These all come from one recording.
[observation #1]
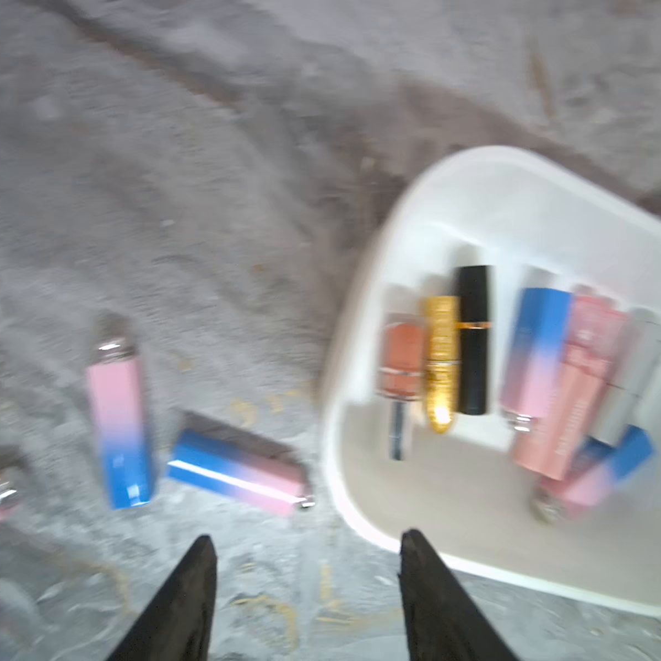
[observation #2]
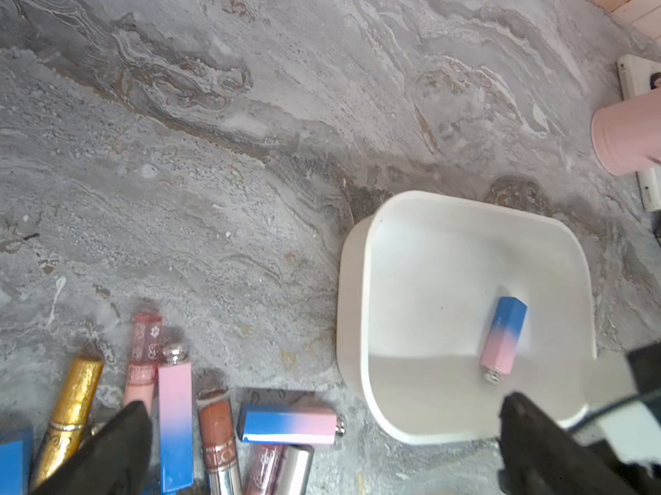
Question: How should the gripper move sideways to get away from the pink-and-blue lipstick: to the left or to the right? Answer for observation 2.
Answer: Left.

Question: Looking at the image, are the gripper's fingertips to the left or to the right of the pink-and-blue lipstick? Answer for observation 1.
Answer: Right.

